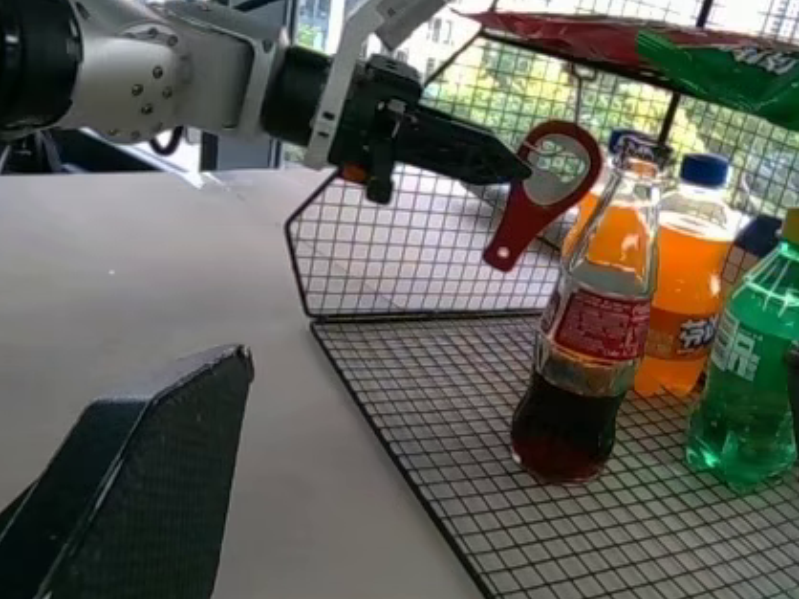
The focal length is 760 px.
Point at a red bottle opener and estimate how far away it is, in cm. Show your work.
Pixel: (562, 155)
Endpoints: (504, 270), (577, 125)
Span in pixels = √((577 - 504)² + (270 - 125)²) = 162 px
Actual span ≈ 9.0 cm
Distance = focal length × actual span / span in pixels = 760 × 9.0 / 162 = 42.2 cm
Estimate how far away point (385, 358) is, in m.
0.46
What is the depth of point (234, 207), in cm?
65.4
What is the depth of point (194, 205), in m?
0.64
